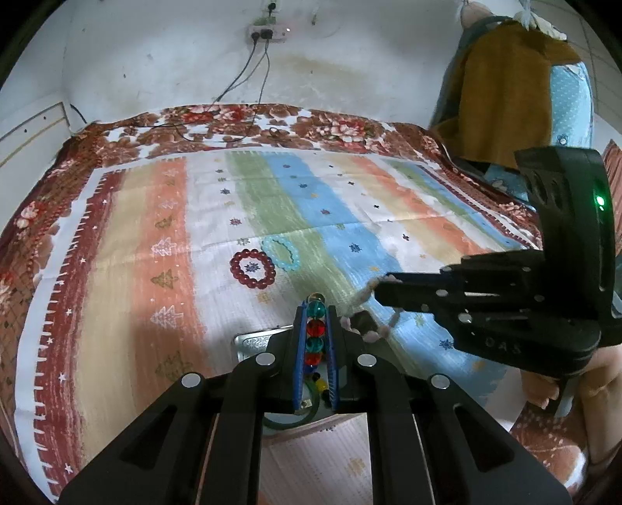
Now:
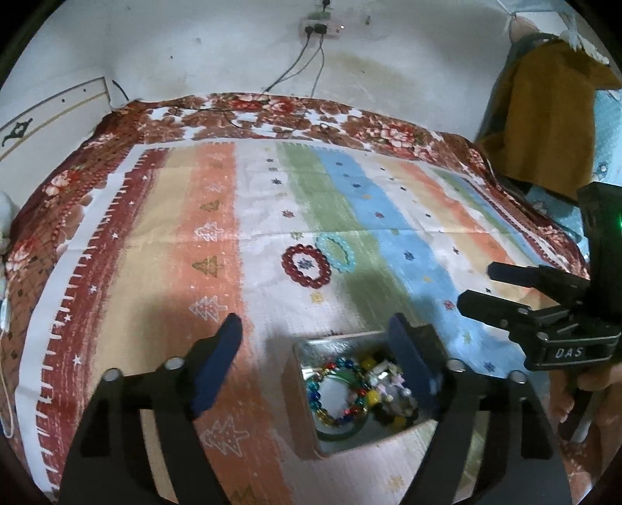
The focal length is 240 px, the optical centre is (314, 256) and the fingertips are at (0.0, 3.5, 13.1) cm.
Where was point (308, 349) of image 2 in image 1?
[241, 343]
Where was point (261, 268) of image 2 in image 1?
[212, 275]
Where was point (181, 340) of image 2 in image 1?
[146, 349]
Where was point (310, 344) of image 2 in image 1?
[243, 339]
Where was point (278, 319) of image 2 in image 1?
[228, 321]
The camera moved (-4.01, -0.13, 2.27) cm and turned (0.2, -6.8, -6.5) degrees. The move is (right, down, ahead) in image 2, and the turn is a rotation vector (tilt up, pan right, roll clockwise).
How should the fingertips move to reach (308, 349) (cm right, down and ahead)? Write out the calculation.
In image 1: (241, 343)
Lens distortion: too large to triangulate
Estimated depth ~ 18.0 cm
Right of the camera ~ -0.5 cm
Down from the camera ~ 7.4 cm
Offset = (right, down, depth) - fingertips = (-0.5, 7.4, 18.0) - (0.0, 3.5, 13.1) = (-0.5, 3.9, 4.9) cm
Between the fingers? no
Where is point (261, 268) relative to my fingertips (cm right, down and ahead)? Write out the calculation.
In image 1: (212, 275)
Lens distortion: too large to triangulate
Estimated depth ~ 30.6 cm
Right of the camera = (x - centre x) * depth / focal length = (261 - 314) * 30.6 / 240 = -6.8 cm
Down from the camera = (y - centre y) * depth / focal length = (268 - 256) * 30.6 / 240 = 1.5 cm
Offset = (right, down, depth) - fingertips = (-6.8, 1.5, 30.6) - (0.0, 3.5, 13.1) = (-6.8, -2.0, 17.5) cm
Between the fingers? no
